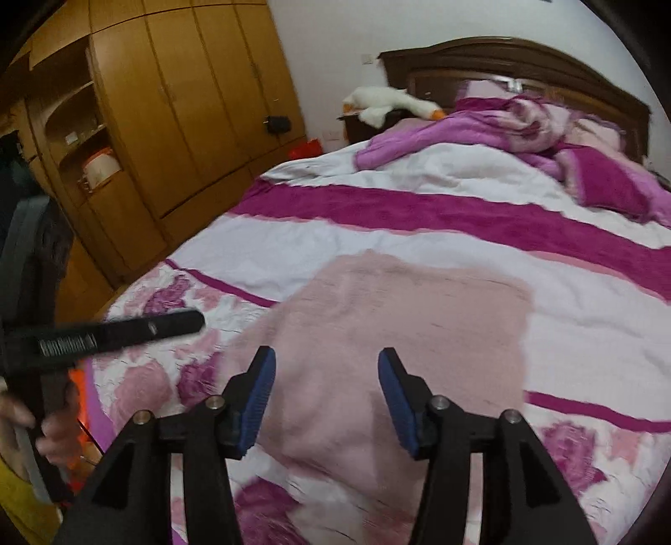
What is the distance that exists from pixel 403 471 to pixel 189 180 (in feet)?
6.070

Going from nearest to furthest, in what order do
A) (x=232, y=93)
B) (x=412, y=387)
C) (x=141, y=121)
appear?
(x=412, y=387) < (x=141, y=121) < (x=232, y=93)

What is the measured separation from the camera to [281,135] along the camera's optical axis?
6.321 ft

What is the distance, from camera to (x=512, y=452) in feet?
0.157

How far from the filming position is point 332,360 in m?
0.182

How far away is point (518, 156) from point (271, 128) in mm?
1900

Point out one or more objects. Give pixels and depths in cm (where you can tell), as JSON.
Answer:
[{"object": "headboard", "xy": [524, 55]}, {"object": "crumpled purple blanket", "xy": [503, 122], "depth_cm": 40.4}, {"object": "floral bedspread", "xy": [587, 356]}, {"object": "plush goose", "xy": [390, 101], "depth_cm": 131.5}]

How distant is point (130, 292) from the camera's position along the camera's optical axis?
0.463 metres

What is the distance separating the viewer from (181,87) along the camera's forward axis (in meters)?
1.120

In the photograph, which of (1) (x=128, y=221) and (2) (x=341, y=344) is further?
(1) (x=128, y=221)

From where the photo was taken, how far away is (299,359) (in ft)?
0.612

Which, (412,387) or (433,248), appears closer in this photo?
(412,387)

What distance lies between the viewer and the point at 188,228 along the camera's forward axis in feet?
5.203

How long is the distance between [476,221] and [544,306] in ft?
0.611

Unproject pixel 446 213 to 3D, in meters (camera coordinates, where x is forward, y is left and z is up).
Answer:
(0.385, -0.207, 0.123)

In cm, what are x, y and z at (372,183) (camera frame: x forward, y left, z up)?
(53.6, -10.9, 23.2)

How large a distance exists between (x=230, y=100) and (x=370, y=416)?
82.07 inches

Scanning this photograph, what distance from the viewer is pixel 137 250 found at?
137.3cm
